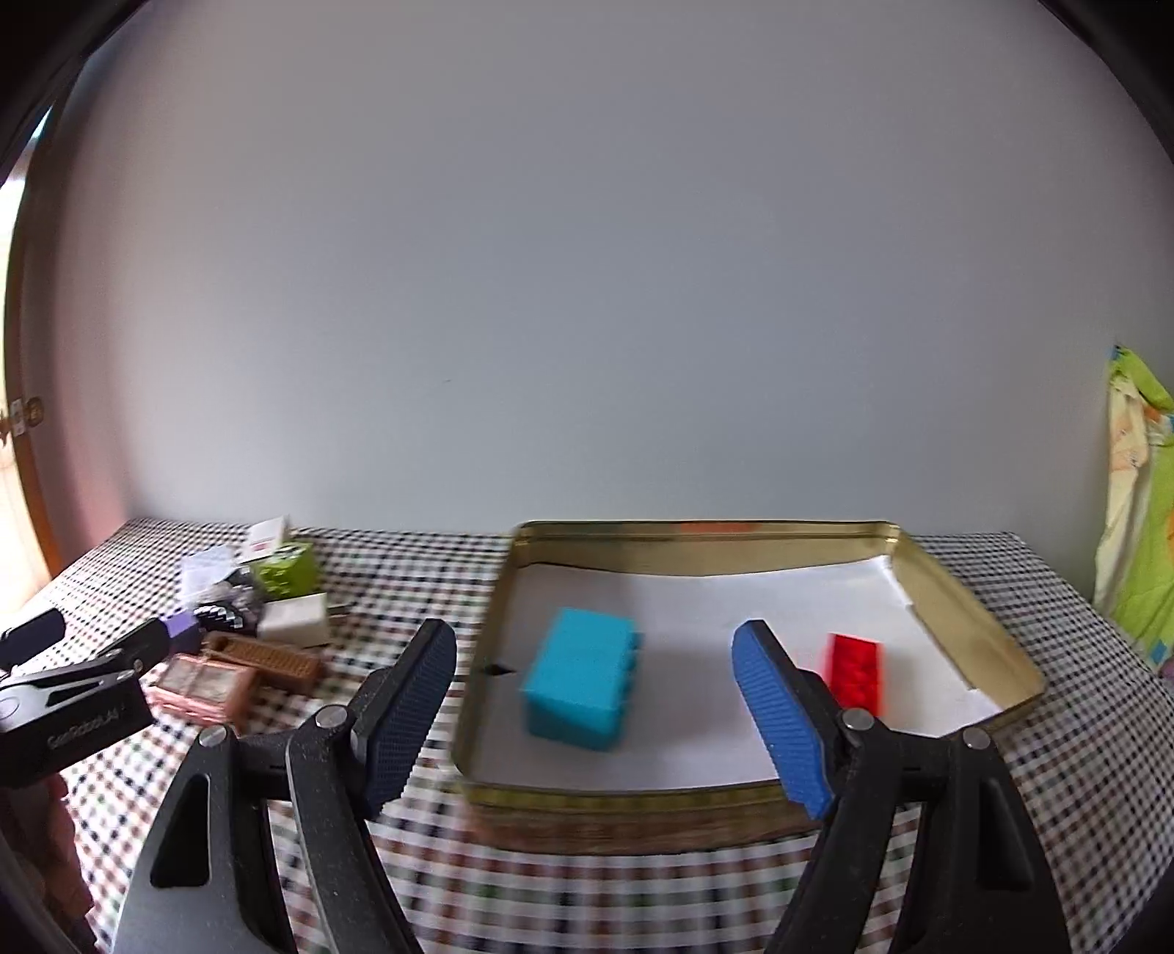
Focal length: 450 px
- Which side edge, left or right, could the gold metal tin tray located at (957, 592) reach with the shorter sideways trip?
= right
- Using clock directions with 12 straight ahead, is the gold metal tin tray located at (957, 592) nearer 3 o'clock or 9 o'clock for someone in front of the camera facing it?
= 9 o'clock
